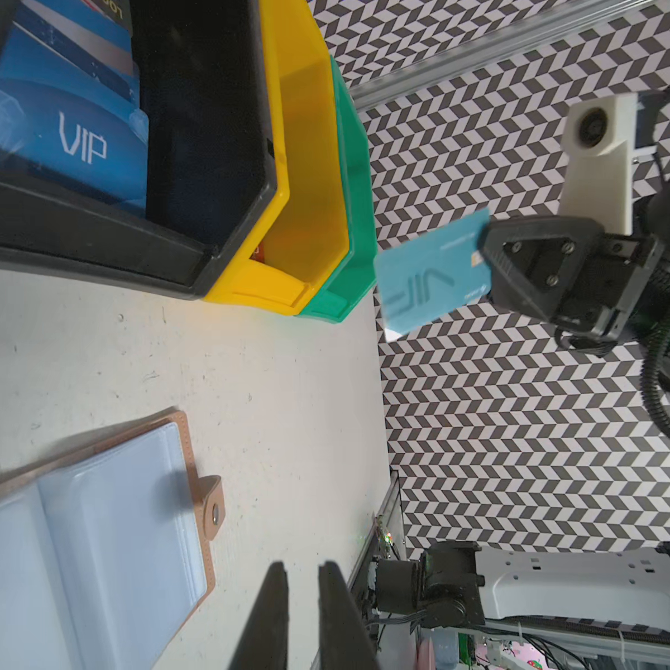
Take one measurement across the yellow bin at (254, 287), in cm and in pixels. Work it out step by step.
Actual size ≈ 19.2 cm
Edges: (269, 310), (321, 34)
Size in the image = √((321 − 269)² + (310 − 34)²) = 281 px
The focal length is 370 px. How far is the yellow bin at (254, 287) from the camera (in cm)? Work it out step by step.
Distance from the camera = focal length × actual size ÷ size in the image = 370 × 19.2 ÷ 281 = 25.3 cm
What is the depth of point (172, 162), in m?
0.194
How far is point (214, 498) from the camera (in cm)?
22.2
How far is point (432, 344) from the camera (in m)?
0.812
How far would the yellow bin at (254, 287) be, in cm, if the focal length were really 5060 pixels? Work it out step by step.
Distance from the camera = focal length × actual size ÷ size in the image = 5060 × 19.2 ÷ 281 = 345.7 cm
